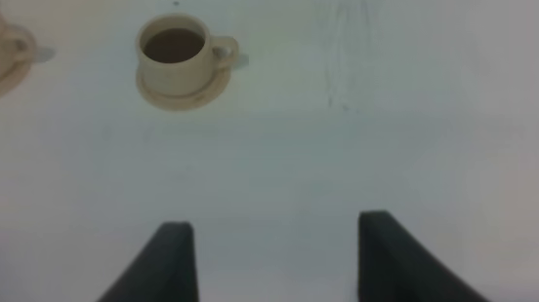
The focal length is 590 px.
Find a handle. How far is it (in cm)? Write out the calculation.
Pixel: (220, 43)
Opposite edges: (225, 37), (225, 67)
Size in pixels = 67 - 37 = 30 px
Physical size ≈ 2.5 cm
Distance from the camera = focal length * physical size / size in pixels = 590 * 2.5 / 30 = 49.2 cm
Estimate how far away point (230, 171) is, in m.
0.423
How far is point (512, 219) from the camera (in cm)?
39.1
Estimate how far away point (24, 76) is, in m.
0.488
